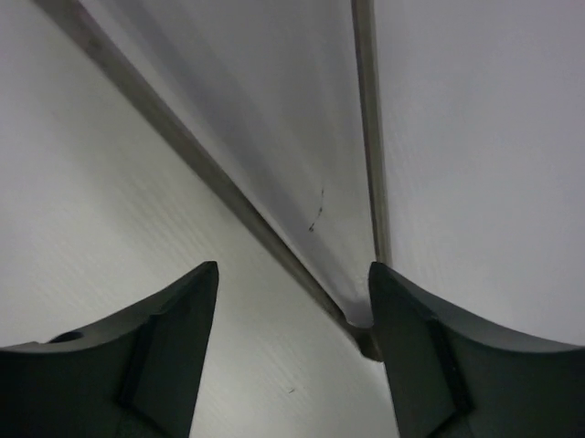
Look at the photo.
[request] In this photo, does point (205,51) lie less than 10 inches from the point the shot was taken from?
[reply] Yes
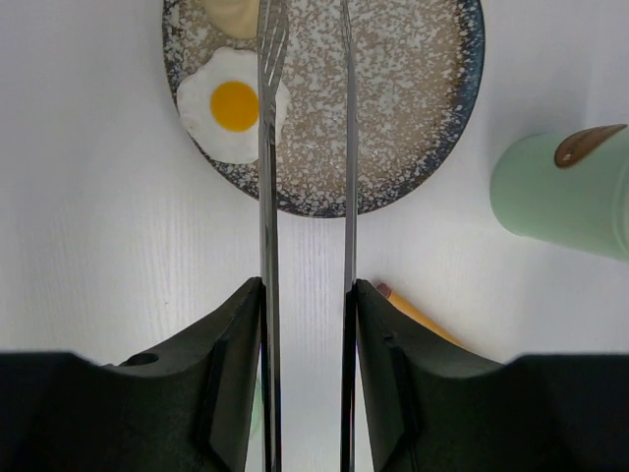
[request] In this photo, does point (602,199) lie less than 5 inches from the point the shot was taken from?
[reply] No
